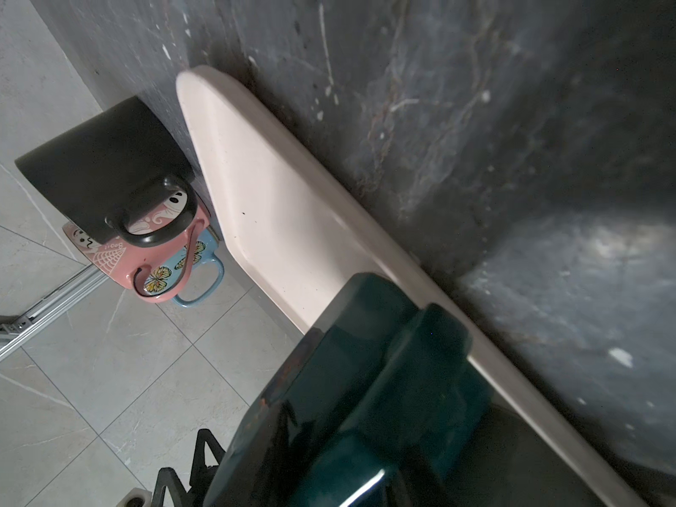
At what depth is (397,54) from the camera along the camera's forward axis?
0.07 m

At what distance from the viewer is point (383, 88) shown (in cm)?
7.3

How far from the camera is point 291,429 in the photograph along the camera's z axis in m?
0.08

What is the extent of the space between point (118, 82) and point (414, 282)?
310 mm

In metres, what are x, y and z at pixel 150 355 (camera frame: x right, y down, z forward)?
(-0.465, 0.235, 0.698)

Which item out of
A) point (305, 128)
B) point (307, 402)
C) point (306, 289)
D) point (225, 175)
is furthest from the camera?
point (306, 289)

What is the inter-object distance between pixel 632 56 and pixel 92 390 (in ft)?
3.03

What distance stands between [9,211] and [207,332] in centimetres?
43.4

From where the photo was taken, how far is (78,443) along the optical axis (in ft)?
2.04

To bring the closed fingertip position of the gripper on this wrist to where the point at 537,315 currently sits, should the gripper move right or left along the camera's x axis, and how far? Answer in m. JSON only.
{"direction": "right", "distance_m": 0.063}

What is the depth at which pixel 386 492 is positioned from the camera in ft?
0.26

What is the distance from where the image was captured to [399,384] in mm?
77

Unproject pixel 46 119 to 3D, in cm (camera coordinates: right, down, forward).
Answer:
(-41.8, -18.1, 40.1)

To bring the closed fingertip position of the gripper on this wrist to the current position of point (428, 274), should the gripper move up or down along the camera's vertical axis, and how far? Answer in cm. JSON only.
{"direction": "up", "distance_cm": 4.3}

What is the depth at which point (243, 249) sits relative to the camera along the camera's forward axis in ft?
1.10

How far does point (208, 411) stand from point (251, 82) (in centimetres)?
77.8

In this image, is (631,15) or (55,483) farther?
(55,483)

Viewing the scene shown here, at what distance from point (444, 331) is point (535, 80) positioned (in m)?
0.06

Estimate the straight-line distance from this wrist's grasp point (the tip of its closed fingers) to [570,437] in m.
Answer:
0.08

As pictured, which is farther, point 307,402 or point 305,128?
point 305,128

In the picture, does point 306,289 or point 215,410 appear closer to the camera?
point 306,289

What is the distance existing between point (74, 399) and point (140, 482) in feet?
0.76

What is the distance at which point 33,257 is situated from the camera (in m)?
0.55

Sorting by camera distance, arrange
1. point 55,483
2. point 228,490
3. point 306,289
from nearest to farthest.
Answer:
1. point 228,490
2. point 306,289
3. point 55,483

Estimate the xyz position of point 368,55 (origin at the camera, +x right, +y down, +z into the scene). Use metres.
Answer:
(0.007, -0.046, 0.070)

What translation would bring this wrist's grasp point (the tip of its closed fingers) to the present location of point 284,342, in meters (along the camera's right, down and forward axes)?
(-0.147, 0.177, 0.687)

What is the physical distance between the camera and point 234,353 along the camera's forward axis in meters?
0.74
